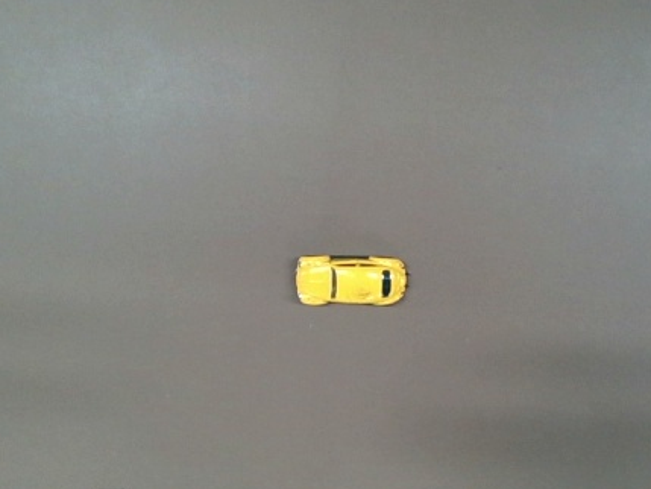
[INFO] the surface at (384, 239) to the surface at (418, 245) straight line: 3.3 centimeters
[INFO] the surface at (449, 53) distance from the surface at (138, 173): 32.0 centimeters
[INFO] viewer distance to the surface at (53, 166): 59.6 centimeters
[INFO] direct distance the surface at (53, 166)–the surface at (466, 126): 40.5 centimeters
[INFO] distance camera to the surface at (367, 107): 56.7 centimeters
